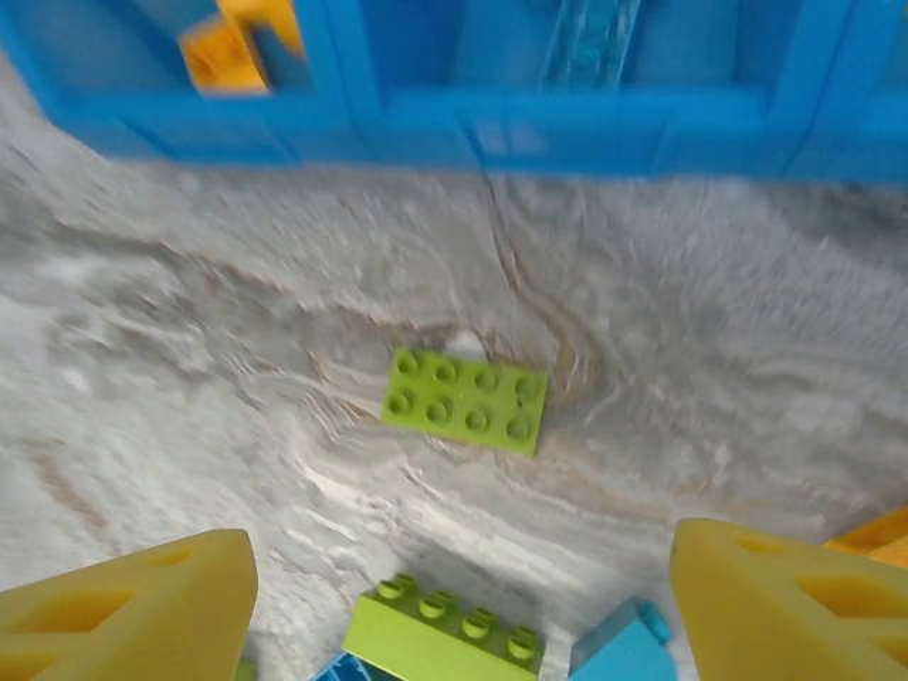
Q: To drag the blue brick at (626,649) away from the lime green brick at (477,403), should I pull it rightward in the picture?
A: yes
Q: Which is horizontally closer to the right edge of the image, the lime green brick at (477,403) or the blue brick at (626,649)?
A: the blue brick
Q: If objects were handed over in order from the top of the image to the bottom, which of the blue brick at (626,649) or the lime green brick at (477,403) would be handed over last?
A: the blue brick
